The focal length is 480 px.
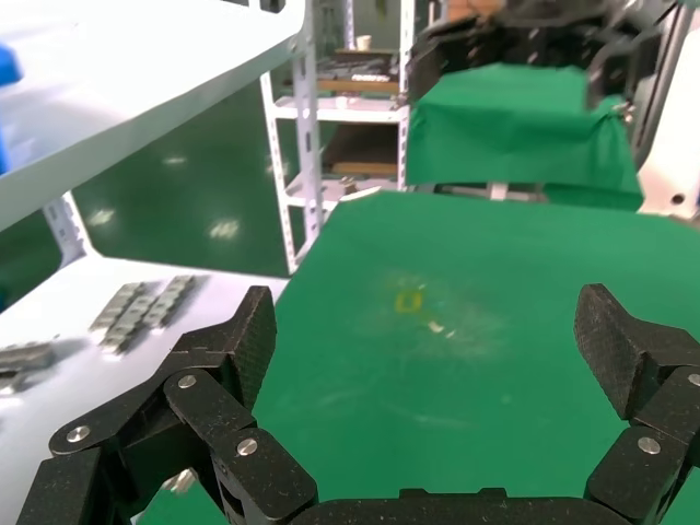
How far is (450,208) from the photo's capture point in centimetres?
74.6

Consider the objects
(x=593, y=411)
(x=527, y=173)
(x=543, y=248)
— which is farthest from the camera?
(x=527, y=173)

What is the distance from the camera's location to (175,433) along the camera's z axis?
10.3 cm

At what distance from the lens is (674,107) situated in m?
1.583

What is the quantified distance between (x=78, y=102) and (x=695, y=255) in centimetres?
74.7

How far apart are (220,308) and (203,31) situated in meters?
0.382

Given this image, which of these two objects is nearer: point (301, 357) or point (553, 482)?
point (553, 482)

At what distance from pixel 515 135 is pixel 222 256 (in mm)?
1308

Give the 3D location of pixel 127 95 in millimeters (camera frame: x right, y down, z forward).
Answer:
(-178, -134, 399)

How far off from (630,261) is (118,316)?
0.726m

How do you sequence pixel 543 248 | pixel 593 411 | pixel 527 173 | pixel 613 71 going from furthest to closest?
pixel 527 173, pixel 543 248, pixel 593 411, pixel 613 71

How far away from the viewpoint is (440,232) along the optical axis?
693mm

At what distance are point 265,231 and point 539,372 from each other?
6.073 feet

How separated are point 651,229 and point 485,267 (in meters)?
0.293

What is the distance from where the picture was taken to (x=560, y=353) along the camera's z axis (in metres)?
0.496

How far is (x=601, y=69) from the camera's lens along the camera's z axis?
0.784ft

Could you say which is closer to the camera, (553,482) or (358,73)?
(553,482)

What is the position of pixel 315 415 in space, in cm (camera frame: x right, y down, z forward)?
(-3.1, 14.3, 44.7)

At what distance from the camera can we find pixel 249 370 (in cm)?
13.1

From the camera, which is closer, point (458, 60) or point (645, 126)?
point (458, 60)

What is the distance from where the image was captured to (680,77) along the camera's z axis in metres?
1.531

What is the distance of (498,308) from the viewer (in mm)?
556

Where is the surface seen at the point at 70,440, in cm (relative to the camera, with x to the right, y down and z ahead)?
(-5.3, 3.4, 9.5)
